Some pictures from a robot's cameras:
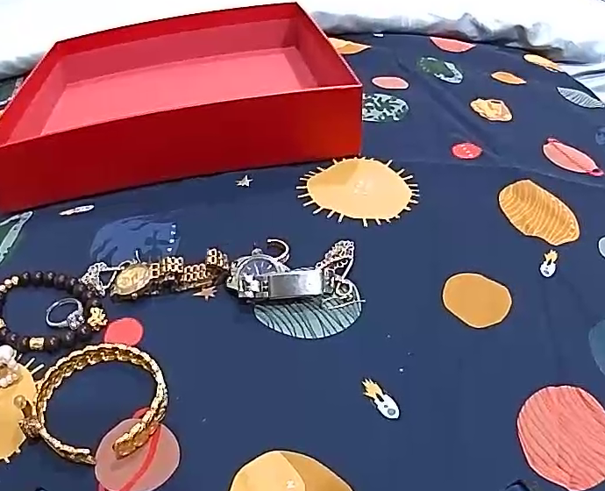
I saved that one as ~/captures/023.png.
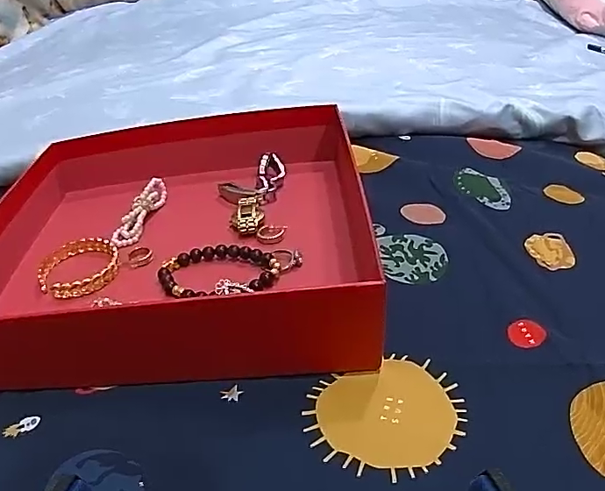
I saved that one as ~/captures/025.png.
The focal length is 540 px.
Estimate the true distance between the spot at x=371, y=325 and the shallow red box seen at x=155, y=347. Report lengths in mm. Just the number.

96

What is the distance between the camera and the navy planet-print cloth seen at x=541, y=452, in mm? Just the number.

200

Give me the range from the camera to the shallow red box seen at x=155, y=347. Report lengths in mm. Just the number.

233

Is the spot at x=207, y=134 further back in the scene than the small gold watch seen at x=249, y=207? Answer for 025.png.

Yes

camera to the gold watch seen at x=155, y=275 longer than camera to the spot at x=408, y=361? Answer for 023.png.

Yes

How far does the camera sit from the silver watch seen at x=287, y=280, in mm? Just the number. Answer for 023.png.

247

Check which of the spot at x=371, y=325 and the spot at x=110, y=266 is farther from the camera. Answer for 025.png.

spot at x=110, y=266

